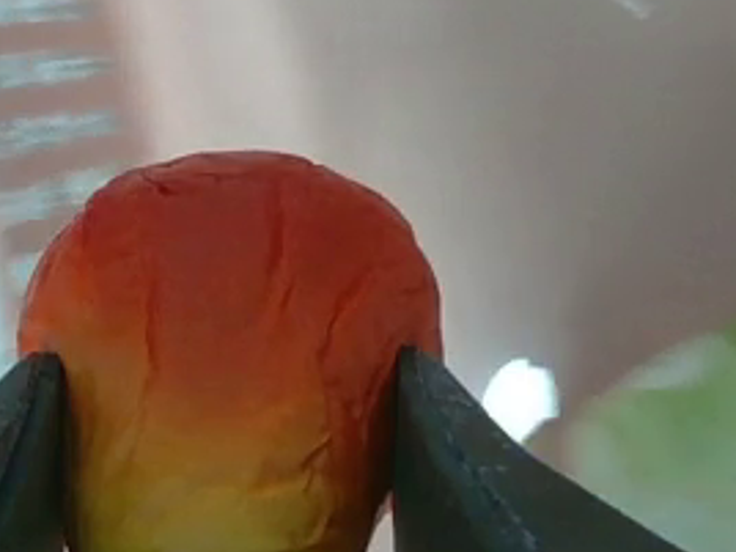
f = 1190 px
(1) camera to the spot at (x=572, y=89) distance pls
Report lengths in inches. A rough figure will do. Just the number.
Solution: 11
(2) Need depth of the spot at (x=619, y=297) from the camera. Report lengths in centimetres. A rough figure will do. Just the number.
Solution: 30
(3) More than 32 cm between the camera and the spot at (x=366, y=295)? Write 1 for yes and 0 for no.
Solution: 0
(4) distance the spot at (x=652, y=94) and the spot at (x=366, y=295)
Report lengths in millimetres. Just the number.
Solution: 165
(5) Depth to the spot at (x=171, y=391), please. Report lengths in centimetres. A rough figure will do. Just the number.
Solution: 13
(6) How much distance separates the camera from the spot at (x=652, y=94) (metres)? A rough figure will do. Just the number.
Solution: 0.29
